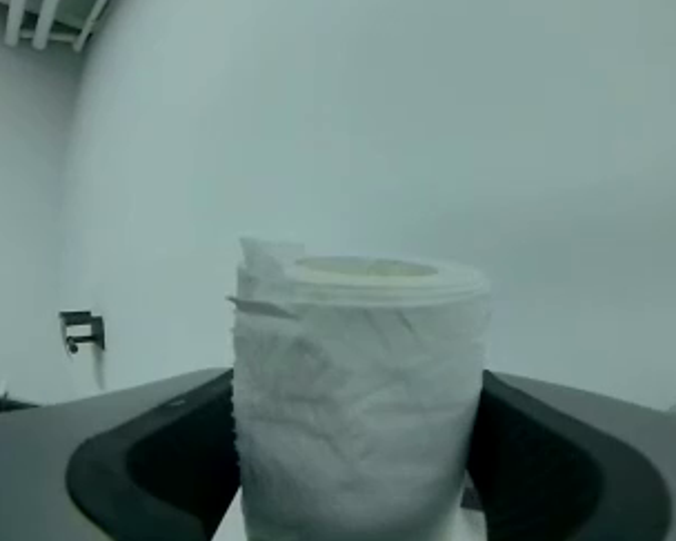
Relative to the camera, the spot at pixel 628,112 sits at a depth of 16.3 cm.
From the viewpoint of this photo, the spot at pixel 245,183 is 41.9 cm away.
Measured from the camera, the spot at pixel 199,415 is 8.4 cm away.
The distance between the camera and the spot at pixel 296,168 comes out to 35.8 cm.
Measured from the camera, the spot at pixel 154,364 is 63.5 cm away.
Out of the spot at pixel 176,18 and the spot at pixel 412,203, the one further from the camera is the spot at pixel 176,18.
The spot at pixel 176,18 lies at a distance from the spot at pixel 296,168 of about 65.9 cm.
